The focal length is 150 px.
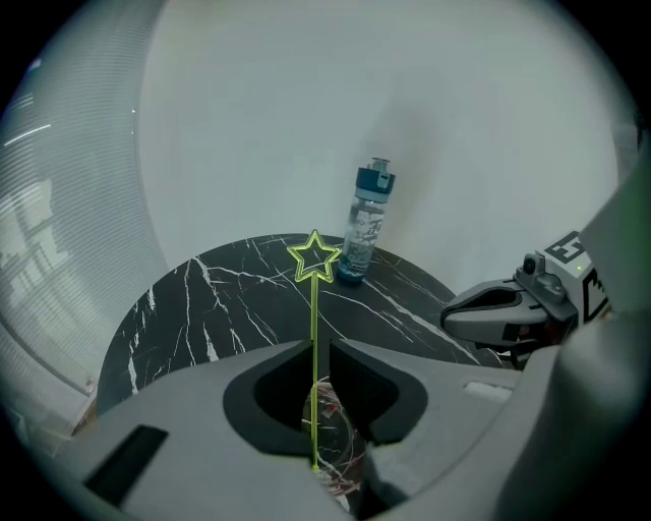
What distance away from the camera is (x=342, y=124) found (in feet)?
1.44

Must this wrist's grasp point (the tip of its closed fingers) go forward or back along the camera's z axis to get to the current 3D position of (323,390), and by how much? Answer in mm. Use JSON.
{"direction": "forward", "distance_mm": 57}

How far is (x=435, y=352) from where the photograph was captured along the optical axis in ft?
0.73

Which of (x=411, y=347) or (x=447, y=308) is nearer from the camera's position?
(x=447, y=308)

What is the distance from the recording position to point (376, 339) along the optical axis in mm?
241

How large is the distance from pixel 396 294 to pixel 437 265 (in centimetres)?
40.7

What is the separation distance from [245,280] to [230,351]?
161 mm

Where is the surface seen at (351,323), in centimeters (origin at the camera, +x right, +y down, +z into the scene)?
(4.8, 11.2, 26.5)

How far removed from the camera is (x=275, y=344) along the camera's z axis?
8.34 inches

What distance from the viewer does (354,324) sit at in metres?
0.26

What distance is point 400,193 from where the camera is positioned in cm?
51.0

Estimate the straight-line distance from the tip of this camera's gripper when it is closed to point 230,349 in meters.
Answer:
0.19

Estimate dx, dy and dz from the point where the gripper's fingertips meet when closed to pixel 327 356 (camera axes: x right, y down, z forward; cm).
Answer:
(-0.5, 8.8, 9.7)

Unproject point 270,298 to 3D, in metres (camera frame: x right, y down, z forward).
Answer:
(-0.107, 0.073, 0.285)

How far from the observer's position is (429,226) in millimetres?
531

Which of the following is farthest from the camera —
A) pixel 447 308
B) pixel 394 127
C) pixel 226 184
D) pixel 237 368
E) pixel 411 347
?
pixel 226 184

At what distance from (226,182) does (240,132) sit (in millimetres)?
230

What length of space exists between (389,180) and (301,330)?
29.2cm

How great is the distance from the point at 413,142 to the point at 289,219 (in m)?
0.56

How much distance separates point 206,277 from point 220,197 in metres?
0.52

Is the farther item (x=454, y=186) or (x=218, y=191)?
(x=218, y=191)

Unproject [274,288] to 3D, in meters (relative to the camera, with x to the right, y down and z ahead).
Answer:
(-0.106, 0.057, 0.309)

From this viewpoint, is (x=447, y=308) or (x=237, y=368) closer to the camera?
(x=237, y=368)

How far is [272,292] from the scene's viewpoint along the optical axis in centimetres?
30.0

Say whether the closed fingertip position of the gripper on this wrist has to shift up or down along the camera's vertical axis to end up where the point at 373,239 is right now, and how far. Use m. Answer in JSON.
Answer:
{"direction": "up", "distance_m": 0.097}

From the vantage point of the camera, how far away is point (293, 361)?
0.07 meters

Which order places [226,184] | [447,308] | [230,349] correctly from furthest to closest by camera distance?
[226,184], [230,349], [447,308]
